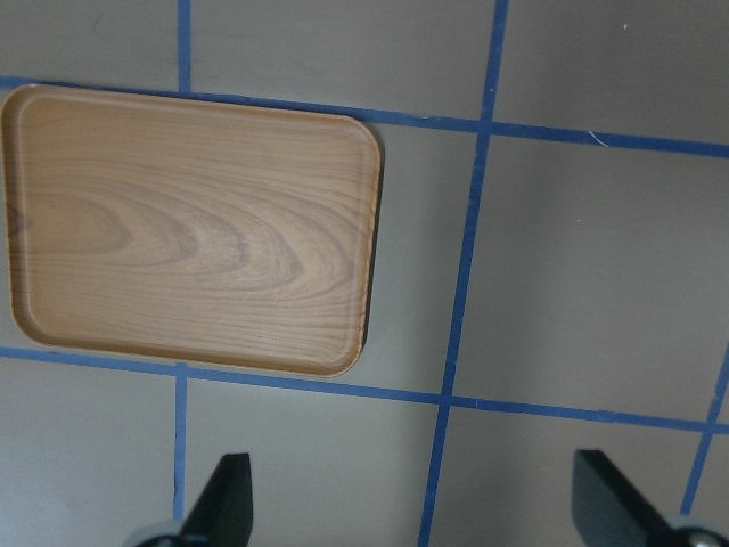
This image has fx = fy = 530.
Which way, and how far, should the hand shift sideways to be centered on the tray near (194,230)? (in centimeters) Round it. Left by 16 cm.
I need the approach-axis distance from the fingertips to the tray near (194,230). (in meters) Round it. Around 0.30 m.
